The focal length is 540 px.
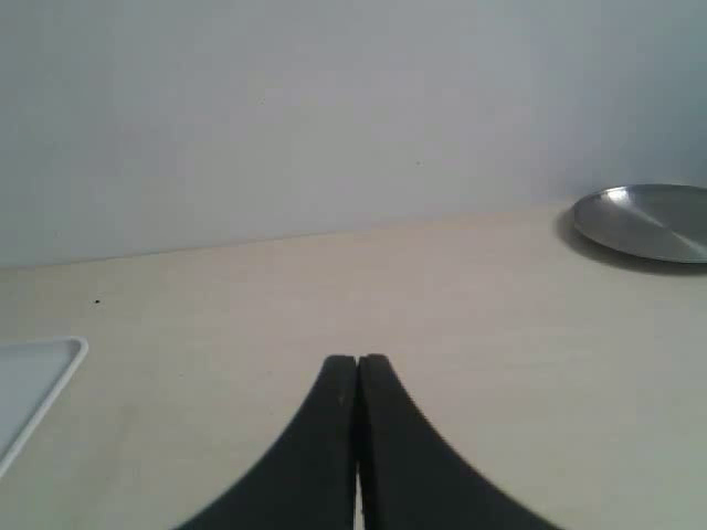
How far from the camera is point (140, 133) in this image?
0.610 metres

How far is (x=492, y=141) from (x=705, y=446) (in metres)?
0.388

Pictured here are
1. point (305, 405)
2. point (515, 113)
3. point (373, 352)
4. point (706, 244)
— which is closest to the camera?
point (305, 405)

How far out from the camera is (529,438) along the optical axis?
0.359 meters

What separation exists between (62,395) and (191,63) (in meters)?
0.344

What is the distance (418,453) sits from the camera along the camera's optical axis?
0.256 ft

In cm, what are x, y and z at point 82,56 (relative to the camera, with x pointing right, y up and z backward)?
(-27.8, 19.1, -56.7)

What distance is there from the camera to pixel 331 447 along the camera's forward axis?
0.262ft

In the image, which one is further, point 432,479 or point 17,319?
point 17,319

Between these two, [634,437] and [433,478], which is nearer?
[433,478]

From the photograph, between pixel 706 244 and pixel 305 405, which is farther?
pixel 706 244

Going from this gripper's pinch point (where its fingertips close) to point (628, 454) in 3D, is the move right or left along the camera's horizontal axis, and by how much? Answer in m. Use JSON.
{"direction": "right", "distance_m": 0.169}

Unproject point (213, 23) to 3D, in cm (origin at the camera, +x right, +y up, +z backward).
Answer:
(-14.0, 22.1, -55.5)

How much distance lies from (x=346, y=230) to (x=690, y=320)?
0.377 meters

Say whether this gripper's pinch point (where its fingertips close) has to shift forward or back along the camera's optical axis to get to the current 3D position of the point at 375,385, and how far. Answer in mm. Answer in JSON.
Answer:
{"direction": "back", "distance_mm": 21}

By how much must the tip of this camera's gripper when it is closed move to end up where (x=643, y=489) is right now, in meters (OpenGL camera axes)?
(0.167, -0.109, -0.197)

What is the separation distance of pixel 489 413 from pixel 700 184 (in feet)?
1.589

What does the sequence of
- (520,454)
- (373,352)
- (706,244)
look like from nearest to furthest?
(520,454)
(373,352)
(706,244)

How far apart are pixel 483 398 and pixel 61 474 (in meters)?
0.298

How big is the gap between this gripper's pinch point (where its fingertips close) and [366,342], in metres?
0.354

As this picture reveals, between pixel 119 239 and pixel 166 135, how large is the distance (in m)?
0.153

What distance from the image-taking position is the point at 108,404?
17.12 inches

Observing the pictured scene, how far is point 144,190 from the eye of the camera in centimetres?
64.5

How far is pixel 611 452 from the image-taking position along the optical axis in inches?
13.53

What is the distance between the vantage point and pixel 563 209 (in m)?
0.676

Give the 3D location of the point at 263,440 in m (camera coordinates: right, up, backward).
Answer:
(-0.062, -0.138, -0.383)

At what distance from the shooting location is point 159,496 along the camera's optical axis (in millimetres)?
350
